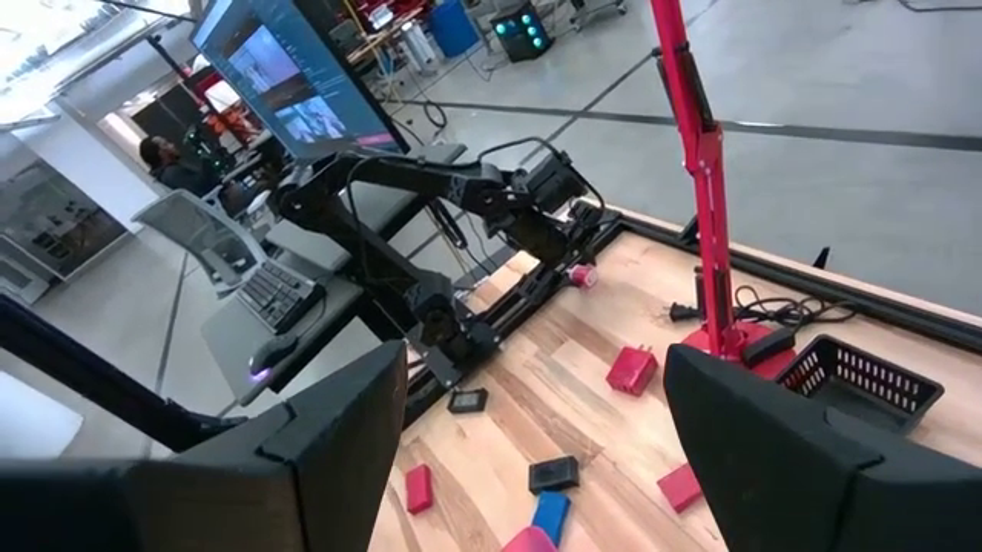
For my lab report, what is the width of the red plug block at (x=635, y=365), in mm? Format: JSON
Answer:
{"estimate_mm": 49}
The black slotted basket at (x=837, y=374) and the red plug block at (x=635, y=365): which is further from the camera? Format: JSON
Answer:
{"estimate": "red plug block"}
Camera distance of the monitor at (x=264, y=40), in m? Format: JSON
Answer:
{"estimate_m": 1.016}
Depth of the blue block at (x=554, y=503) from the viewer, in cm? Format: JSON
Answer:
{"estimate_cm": 58.6}
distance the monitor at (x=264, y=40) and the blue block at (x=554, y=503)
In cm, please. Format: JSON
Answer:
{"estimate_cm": 102.6}
